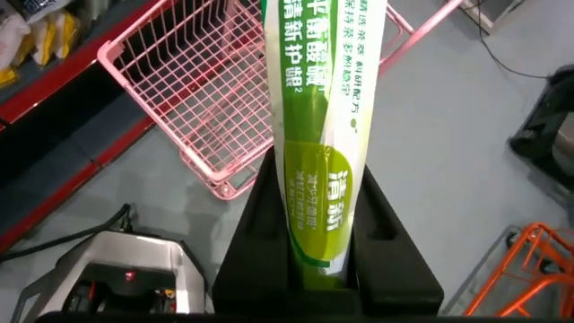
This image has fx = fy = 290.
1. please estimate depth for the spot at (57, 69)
Roughly 27.9in.
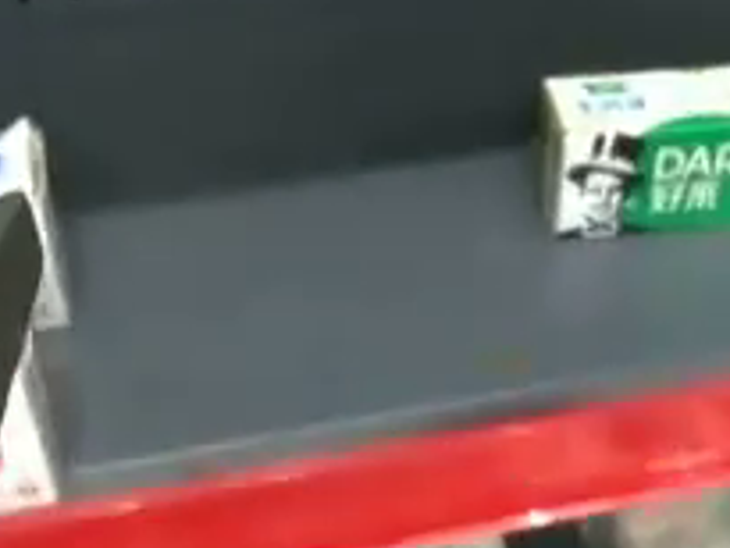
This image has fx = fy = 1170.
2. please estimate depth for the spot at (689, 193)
Roughly 16.7in.
